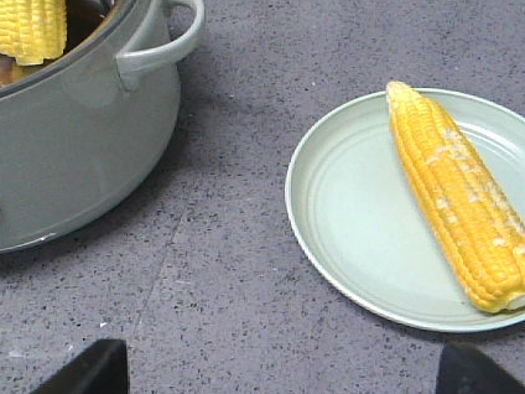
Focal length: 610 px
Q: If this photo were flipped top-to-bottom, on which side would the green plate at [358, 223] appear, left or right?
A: right
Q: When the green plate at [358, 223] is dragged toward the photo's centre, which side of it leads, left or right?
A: left
